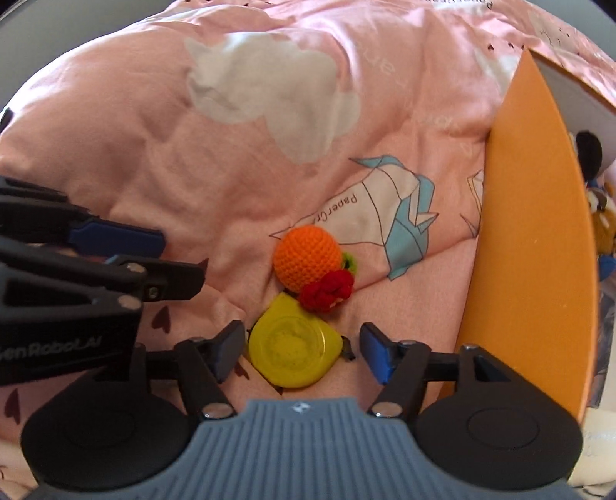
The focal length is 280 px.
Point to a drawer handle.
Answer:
I don't see any drawer handle in this image.
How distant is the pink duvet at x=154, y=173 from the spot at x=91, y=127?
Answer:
~0.040 m
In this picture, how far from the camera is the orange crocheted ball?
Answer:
~0.132 m
